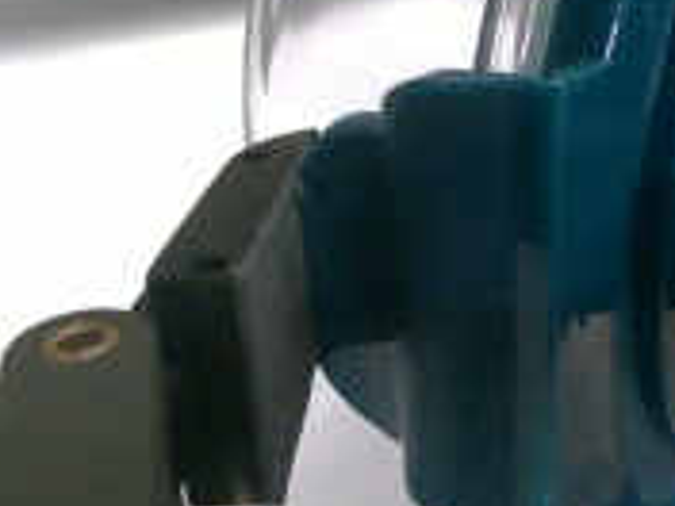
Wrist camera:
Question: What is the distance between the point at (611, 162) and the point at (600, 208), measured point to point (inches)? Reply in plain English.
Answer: The point at (600, 208) lies at a distance from the point at (611, 162) of about 0.2 in.

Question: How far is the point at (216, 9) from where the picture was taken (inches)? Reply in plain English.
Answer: In this image, the depth of the point at (216, 9) is roughly 10.8 in.

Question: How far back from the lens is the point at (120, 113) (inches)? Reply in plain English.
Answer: Looking through the camera, the point at (120, 113) is about 9.5 in away.

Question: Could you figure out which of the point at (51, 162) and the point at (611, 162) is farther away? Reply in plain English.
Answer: Of the point at (51, 162) and the point at (611, 162), the one farther from the camera is the point at (51, 162).

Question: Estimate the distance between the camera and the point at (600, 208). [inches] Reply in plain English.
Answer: Along the camera's viewing axis, the point at (600, 208) is 3.4 in out.

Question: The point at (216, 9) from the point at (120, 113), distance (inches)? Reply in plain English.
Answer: The segment joining the point at (216, 9) and the point at (120, 113) has a length of 2.2 in.

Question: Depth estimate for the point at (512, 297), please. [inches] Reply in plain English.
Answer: The depth of the point at (512, 297) is 3.5 in.

